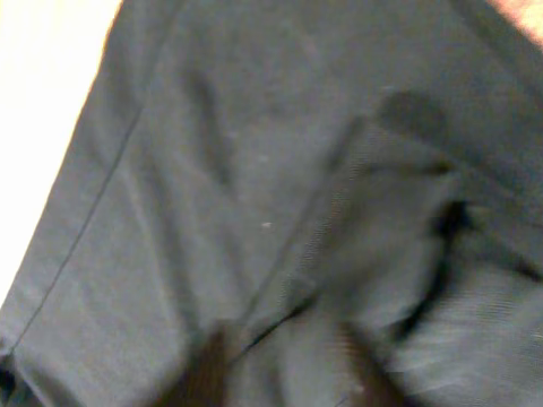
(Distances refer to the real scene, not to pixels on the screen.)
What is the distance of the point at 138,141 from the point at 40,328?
0.604ft

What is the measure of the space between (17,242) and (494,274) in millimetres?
287

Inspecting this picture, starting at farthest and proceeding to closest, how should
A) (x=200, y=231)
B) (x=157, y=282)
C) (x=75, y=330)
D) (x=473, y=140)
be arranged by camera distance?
(x=75, y=330) → (x=157, y=282) → (x=200, y=231) → (x=473, y=140)

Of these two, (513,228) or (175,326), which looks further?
(175,326)

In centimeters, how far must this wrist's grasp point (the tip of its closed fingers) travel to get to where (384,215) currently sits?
6.6

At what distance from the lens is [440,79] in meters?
0.119

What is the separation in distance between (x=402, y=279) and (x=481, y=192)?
4.5 centimetres

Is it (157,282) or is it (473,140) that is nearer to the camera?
(473,140)

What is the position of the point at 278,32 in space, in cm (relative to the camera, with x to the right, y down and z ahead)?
(0.3, -6.5, 13.9)

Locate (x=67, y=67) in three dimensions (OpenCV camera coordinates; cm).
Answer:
(-10.5, -7.1, 19.5)

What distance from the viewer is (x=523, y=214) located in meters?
0.118

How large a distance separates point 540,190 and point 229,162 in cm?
11.9

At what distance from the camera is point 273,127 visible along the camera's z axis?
0.151m

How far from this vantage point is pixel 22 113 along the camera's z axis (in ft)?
0.724

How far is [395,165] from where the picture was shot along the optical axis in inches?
5.24

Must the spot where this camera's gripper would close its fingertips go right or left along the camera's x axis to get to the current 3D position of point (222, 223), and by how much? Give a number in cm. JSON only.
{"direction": "left", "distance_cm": 2.8}

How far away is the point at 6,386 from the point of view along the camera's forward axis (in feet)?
0.992

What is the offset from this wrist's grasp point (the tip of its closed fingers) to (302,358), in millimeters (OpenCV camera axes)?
(10, 40, 81)

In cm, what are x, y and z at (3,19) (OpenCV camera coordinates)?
(-14.5, -10.0, 20.6)

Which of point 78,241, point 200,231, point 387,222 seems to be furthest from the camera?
point 78,241

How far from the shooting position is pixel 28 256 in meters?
0.258

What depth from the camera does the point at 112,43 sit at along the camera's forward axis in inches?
6.98

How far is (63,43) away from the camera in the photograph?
191 mm

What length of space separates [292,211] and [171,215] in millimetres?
67

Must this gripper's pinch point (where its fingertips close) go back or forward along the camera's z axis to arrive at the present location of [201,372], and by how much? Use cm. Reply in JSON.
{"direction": "back", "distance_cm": 2.8}

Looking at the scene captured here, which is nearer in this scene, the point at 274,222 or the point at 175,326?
the point at 274,222

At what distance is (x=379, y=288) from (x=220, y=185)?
0.274ft
